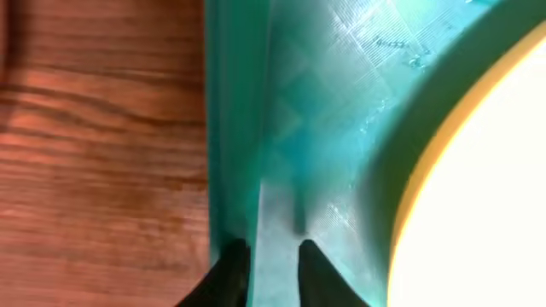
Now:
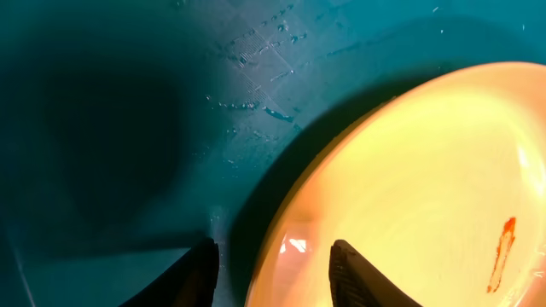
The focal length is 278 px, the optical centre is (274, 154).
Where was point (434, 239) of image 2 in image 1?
out of view
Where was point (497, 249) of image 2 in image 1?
out of view
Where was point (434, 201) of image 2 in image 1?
out of view
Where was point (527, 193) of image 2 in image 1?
out of view
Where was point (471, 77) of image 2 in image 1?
out of view
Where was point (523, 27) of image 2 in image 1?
out of view
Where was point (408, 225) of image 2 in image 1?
out of view
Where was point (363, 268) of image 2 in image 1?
on the gripper
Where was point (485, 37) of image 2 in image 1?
out of view
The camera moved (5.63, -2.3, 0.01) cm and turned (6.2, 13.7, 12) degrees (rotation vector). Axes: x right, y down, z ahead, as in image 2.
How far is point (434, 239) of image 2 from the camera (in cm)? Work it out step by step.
Match in image 1: out of view, so can't triangulate
Depth by eye: about 13.0 cm
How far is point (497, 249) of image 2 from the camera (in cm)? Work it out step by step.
Match in image 1: out of view, so can't triangulate
Depth by eye: about 14.6 cm
